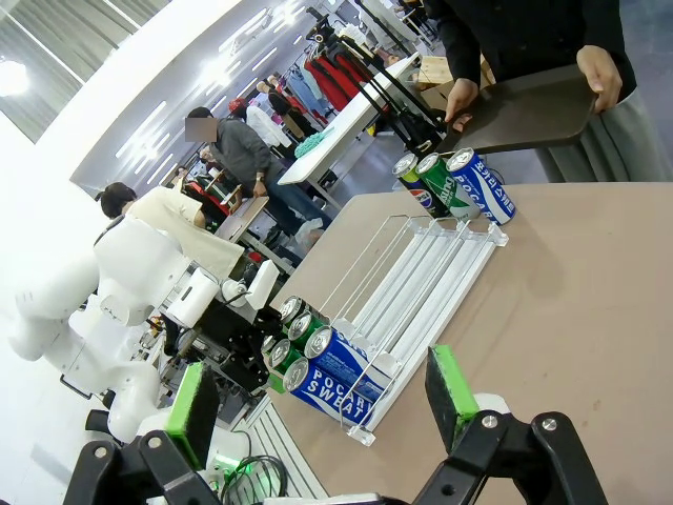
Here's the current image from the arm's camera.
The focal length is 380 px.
Prompt: Of the surface at 346,322 and the surface at 156,140, which sits deeper in the scene?
Response: surface at 156,140

Prompt: Which is further off, the surface at 158,107 or the surface at 269,178?
Response: surface at 158,107

Prompt: Work out how far the surface at 624,244 is from the surface at 158,107. [centimeters]
Response: 471.8

Prompt: Need depth of the surface at 347,490 from the camera. [centimeters]
Response: 46.6

Prompt: What depth does the camera see the surface at 607,427 at, in centimeters?
Response: 27.3

Prompt: What distance is the surface at 624,244 from the camera at, in centimeters?
Response: 37.6

Prompt: Checking: how far is the surface at 269,178 from the surface at 347,490, in centimeters?
Response: 251.5

